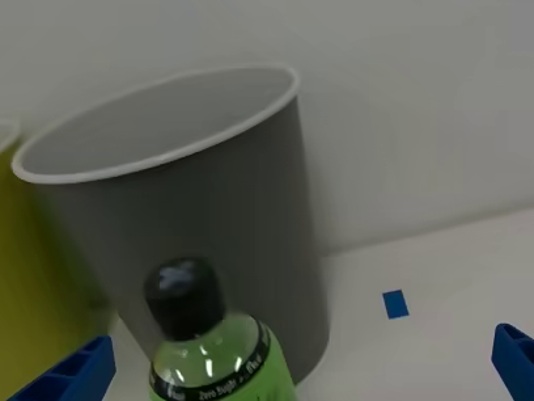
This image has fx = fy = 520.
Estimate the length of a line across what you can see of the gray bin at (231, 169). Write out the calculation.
Physical size: about 16.2 cm
Edges: (78, 247), (311, 218)
Apparent size = sqrt((311 - 78)^2 + (247 - 218)^2) = 235 px
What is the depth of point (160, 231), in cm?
30.6
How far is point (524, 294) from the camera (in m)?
0.450
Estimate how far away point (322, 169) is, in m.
0.517
